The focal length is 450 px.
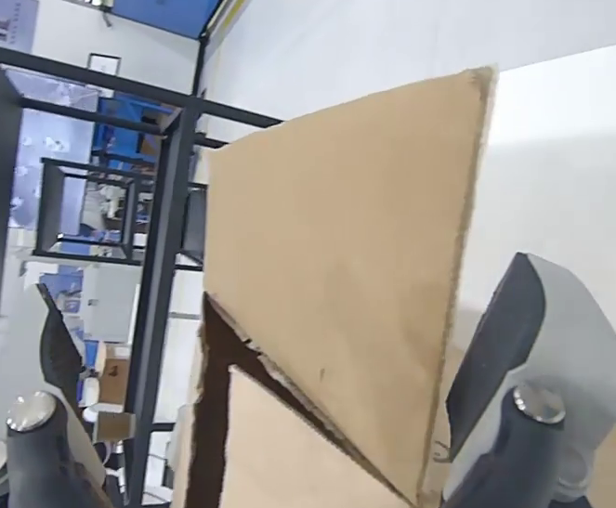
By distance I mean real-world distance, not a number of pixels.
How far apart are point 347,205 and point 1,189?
3.053 feet

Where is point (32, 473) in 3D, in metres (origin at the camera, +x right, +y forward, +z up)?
(-0.043, 0.069, -0.035)

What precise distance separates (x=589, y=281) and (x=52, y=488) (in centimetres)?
26.7

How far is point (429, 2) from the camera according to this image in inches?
53.96

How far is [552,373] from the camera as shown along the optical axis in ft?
0.249

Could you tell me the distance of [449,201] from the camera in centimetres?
10.4

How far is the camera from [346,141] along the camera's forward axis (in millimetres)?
145

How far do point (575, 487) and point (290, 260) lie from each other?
0.411ft

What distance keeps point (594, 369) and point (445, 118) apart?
6.5 cm

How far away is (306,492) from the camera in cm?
17.4

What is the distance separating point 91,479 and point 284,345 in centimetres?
12.9

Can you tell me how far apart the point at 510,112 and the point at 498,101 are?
1.7cm

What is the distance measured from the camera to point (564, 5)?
954 millimetres

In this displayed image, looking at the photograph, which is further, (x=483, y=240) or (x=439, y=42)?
(x=439, y=42)

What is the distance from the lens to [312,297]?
17.2 centimetres

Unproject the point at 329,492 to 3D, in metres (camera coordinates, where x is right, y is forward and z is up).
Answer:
(0.006, 0.161, -0.084)

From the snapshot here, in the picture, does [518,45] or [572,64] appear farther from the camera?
[518,45]

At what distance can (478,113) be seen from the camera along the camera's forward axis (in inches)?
4.06

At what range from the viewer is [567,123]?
273 millimetres

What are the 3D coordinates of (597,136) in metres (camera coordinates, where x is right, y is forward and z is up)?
(0.163, 0.254, 0.064)

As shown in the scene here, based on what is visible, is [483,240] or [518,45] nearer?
[483,240]
